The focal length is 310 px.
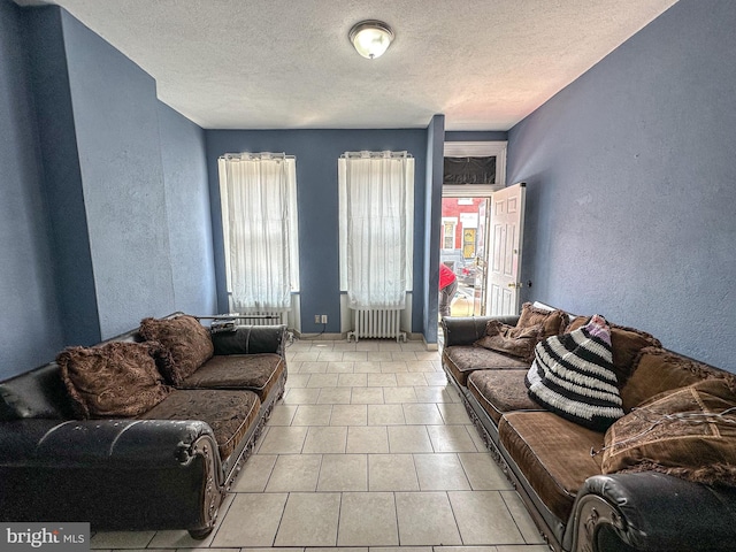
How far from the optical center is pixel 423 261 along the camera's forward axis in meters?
3.97

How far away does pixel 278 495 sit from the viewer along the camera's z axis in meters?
1.71

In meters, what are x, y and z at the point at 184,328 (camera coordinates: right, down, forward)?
(-1.40, 0.40, 2.36)

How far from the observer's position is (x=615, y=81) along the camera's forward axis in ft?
7.11

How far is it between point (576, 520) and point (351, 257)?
3.19m

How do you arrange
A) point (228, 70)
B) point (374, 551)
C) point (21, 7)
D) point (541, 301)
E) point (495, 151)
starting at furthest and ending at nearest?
1. point (495, 151)
2. point (541, 301)
3. point (228, 70)
4. point (21, 7)
5. point (374, 551)

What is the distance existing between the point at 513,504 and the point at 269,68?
333 cm

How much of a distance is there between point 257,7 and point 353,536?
112 inches

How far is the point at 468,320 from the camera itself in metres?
2.88

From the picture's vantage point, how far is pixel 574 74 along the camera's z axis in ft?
8.30

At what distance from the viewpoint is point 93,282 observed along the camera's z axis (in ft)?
6.38

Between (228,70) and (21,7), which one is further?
(228,70)

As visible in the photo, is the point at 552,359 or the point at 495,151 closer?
the point at 552,359

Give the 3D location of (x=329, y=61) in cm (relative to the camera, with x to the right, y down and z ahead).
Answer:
(-29, -161, 232)

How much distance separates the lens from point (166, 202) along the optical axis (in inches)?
119

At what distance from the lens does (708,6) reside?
1.55 m

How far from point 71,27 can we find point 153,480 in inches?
100

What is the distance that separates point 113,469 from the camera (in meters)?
1.28

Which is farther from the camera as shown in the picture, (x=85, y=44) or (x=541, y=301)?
(x=541, y=301)

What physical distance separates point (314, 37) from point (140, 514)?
2770 mm

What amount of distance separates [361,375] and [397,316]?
1108mm

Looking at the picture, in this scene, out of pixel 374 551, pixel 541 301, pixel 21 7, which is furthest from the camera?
pixel 541 301

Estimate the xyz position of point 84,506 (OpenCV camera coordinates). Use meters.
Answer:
(-1.21, 0.99, 1.32)
